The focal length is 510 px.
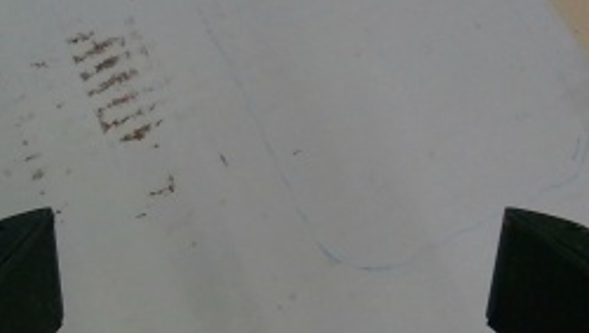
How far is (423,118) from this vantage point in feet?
0.981

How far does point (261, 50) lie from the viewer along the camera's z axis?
0.294 m

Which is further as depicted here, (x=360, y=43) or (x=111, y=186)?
(x=360, y=43)

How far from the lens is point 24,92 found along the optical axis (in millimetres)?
259

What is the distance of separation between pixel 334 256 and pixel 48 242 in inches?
7.61

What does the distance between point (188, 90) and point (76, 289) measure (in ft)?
0.395

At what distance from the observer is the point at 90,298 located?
232 mm

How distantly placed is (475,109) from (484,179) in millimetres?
42

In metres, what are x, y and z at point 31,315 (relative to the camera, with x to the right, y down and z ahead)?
(-0.043, 0.024, 0.077)

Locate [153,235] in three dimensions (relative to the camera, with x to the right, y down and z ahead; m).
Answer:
(-0.071, 0.035, 0.248)

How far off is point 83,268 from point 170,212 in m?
0.051

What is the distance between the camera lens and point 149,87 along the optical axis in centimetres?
27.4

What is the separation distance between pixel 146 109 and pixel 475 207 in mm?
184

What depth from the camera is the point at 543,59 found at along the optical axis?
1.075 ft

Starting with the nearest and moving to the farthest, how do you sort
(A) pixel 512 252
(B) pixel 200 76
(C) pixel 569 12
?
(A) pixel 512 252 → (B) pixel 200 76 → (C) pixel 569 12

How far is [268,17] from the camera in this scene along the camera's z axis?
30.3 centimetres

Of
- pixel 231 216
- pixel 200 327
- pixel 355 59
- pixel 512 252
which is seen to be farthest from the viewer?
pixel 355 59

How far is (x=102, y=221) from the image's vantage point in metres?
0.245

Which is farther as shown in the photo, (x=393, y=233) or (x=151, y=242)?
(x=393, y=233)

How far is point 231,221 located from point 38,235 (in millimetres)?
180

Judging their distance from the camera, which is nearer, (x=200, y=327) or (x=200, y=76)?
(x=200, y=327)

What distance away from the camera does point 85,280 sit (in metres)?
0.234

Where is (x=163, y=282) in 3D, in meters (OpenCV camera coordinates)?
(-0.064, 0.057, 0.241)
